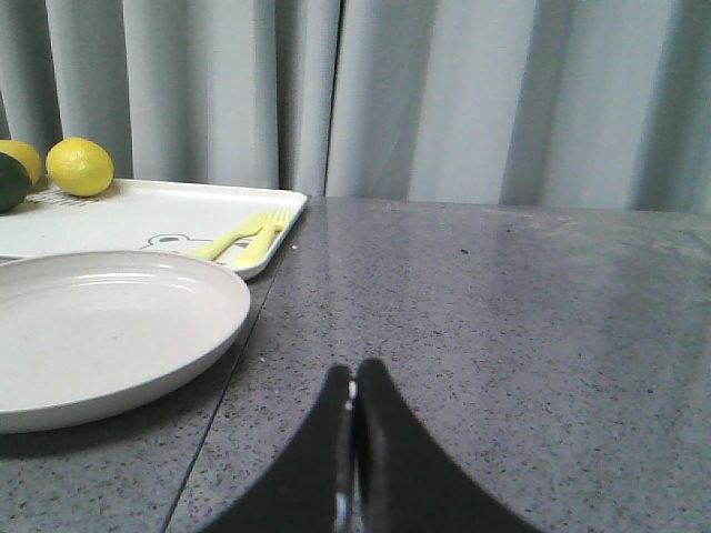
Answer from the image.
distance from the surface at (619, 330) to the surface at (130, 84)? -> roughly 60.9 cm
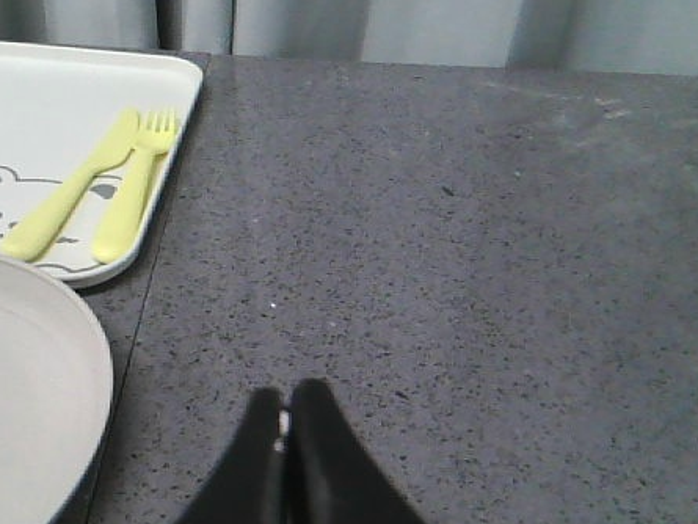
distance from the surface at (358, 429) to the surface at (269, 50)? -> roughly 41.0 cm
